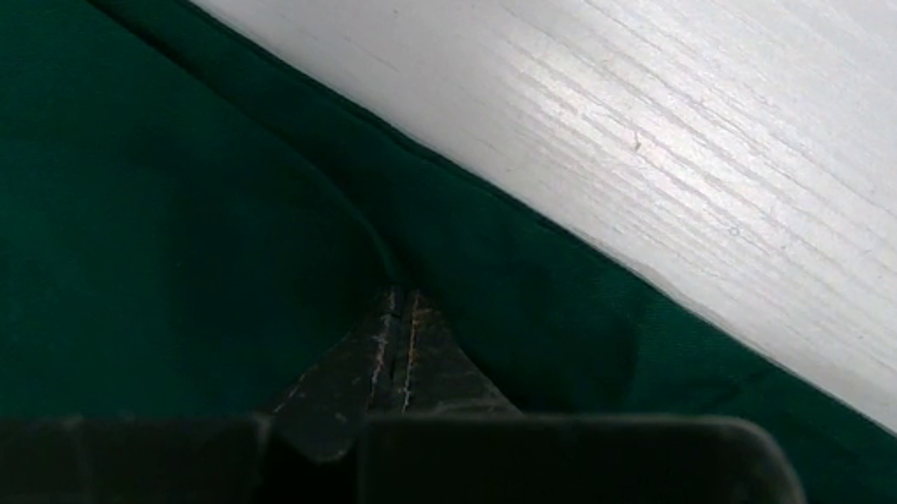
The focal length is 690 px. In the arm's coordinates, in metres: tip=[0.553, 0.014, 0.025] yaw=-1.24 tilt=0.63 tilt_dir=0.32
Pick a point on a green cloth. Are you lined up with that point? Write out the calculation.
Green cloth: at (140, 221)
Spot straight below the gripper: (410, 295)
Gap right in the image ≈ -0.060 m
Gap up in the image ≈ 0.017 m
Image right, in the arm's axes = (cos(yaw), sin(yaw)) = (cos(-1.24), sin(-1.24)) = (0.325, -0.946)
Image up, in the arm's axes = (-sin(yaw), cos(yaw)) = (0.946, 0.325)
Move = gap right · image right + gap up · image up = -0.060 · (0.325, -0.946) + 0.017 · (0.946, 0.325) = (-0.003, 0.062) m
Goal = tip + move = (0.553, 0.014) + (-0.003, 0.062) = (0.550, 0.076) m
Distance to move = √((-0.003)² + 0.062²) = 0.062 m
Lined up (within 0.02 m)? 0.062 ≥ 0.02, so no
